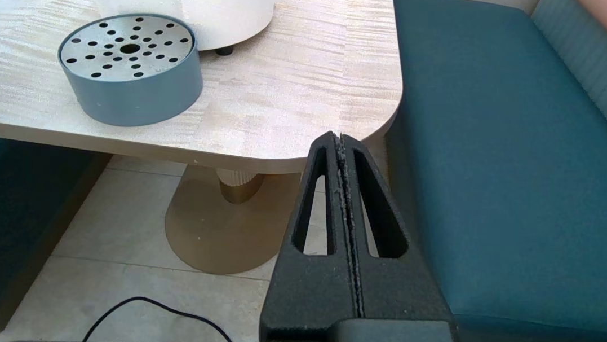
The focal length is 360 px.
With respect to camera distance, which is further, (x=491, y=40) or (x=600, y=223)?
(x=491, y=40)

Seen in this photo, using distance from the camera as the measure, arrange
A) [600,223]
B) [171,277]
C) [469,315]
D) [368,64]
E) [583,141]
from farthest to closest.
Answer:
[171,277] → [583,141] → [600,223] → [469,315] → [368,64]

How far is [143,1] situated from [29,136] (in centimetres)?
17.3

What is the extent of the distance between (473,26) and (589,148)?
1.836ft

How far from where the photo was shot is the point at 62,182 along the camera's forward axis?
3.243 feet

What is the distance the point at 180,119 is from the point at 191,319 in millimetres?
749

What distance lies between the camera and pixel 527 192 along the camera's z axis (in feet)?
2.34

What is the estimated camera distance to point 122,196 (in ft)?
3.82

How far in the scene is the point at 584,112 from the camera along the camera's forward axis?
35.31 inches

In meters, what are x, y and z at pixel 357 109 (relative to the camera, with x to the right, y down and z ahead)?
(0.055, -0.064, 0.372)

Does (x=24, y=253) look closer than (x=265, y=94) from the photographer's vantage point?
No

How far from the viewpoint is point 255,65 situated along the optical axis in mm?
412

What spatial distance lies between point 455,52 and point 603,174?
497 mm

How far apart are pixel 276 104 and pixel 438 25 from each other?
996 mm

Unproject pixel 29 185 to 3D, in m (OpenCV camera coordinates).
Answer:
(-0.669, 0.035, 0.865)

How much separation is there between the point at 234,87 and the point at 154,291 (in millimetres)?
792

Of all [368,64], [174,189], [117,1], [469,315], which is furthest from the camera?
[174,189]

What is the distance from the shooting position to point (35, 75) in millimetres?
373

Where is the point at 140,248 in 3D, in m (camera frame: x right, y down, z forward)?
(-0.478, 0.224, 1.051)

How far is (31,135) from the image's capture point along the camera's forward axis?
328 millimetres

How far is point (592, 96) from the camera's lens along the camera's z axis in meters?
0.99

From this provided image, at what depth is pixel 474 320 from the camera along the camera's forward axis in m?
0.57

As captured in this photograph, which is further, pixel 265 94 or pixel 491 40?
pixel 491 40
